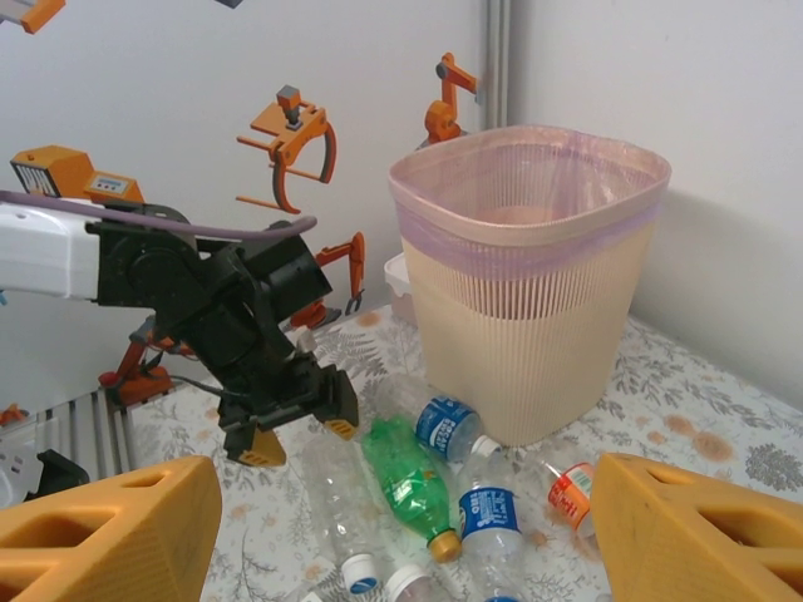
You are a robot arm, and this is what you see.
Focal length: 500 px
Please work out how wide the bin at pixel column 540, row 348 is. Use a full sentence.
The physical width of the bin at pixel column 540, row 348 comes out to 249 millimeters.
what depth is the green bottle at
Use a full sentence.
The distance between the camera and the green bottle comes out to 493 millimeters.
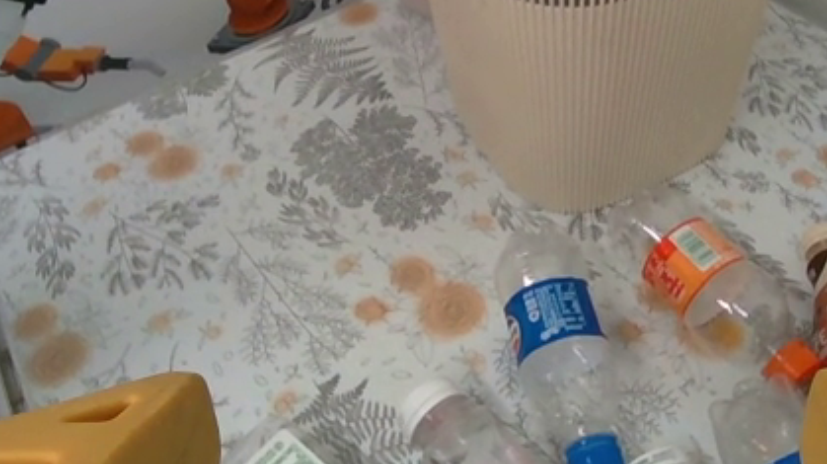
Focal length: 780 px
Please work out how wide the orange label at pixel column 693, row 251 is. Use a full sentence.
The physical width of the orange label at pixel column 693, row 251 comes out to 53 millimeters.
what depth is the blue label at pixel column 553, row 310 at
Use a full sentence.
The distance between the camera and the blue label at pixel column 553, row 310 comes out to 464 millimeters.
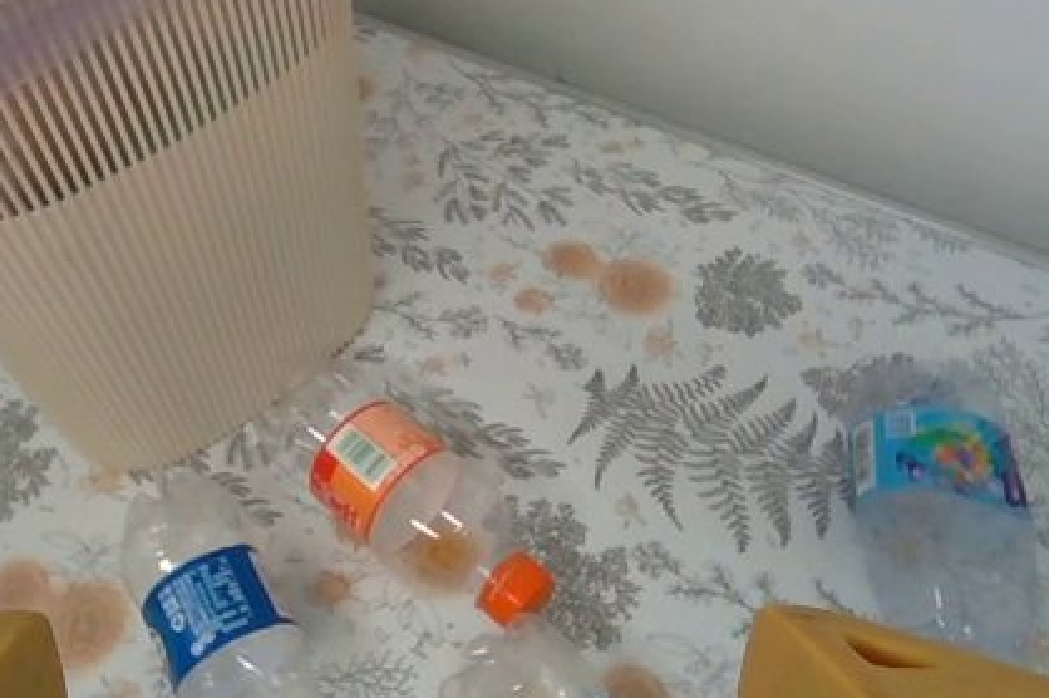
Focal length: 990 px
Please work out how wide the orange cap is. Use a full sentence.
The physical width of the orange cap comes out to 29 millimeters.
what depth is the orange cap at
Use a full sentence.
The distance between the camera and the orange cap comes out to 410 millimeters.
